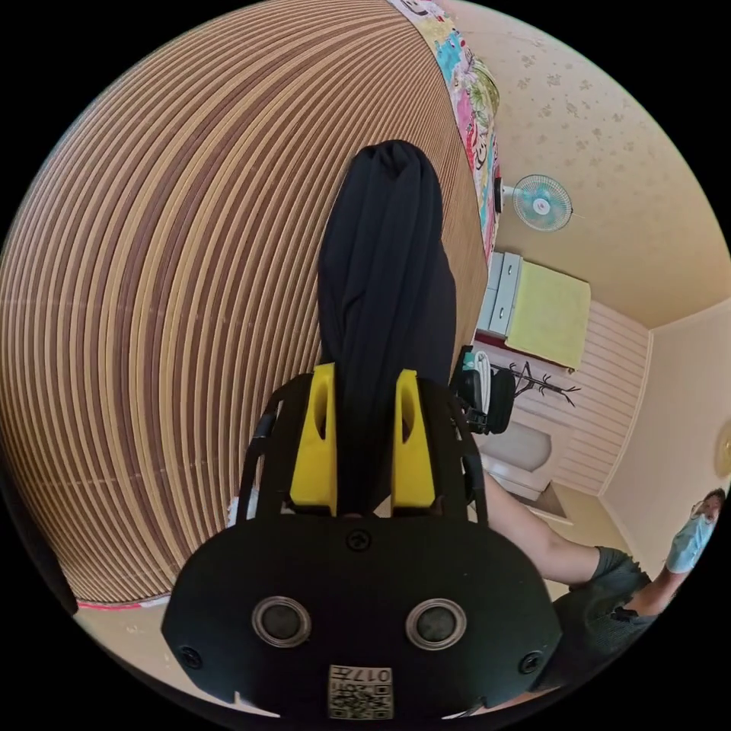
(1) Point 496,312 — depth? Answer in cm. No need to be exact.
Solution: About 166 cm from the camera.
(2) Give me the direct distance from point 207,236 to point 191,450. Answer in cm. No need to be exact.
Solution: ~12 cm
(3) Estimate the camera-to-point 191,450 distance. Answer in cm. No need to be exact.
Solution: I'd say 9 cm.
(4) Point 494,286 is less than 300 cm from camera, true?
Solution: Yes
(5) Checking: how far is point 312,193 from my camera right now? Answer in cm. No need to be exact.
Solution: Depth: 11 cm.
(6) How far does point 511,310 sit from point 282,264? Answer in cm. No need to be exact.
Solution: Roughly 204 cm.
